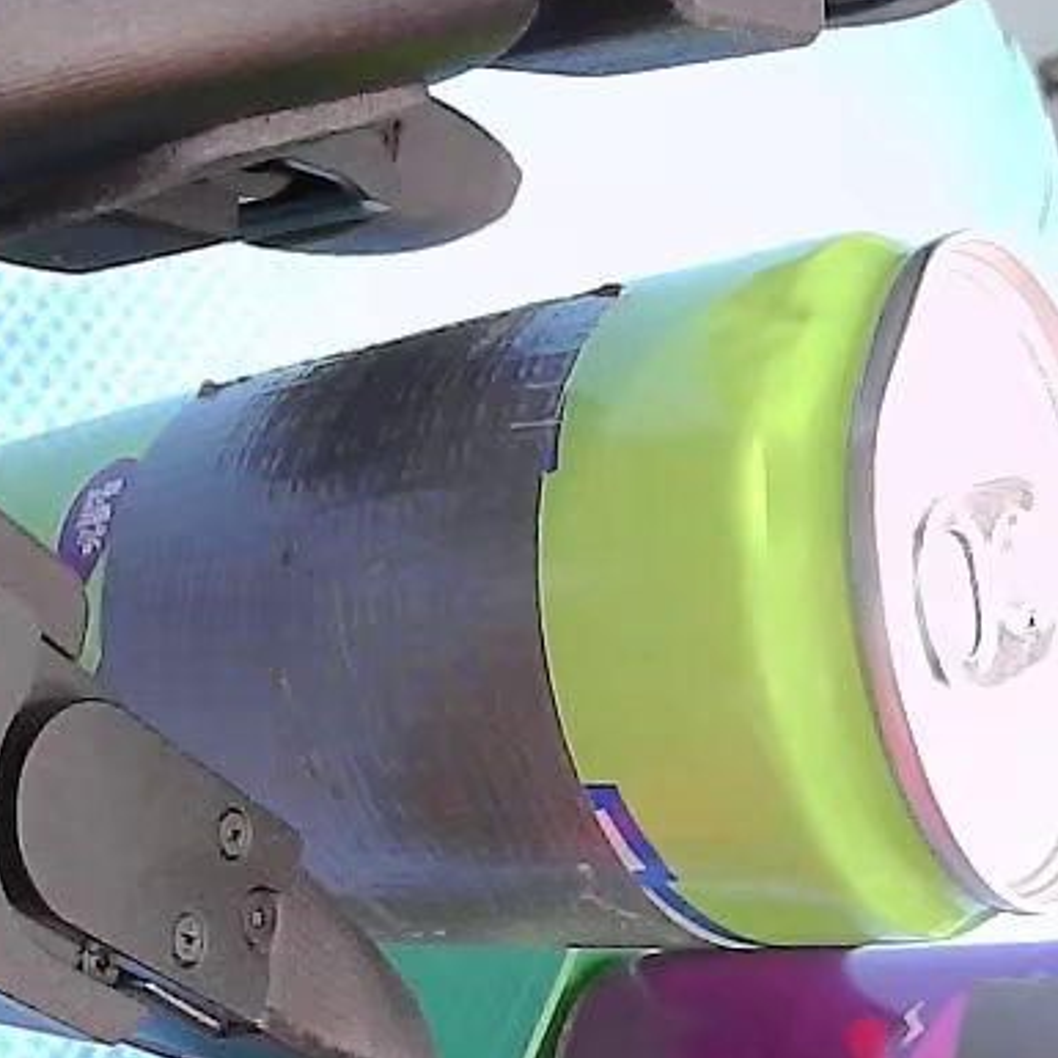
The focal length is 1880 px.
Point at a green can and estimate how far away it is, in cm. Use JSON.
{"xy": [655, 614], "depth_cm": 13.1}
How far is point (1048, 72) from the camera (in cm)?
217.5
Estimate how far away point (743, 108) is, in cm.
41.2
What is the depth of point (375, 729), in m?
0.145
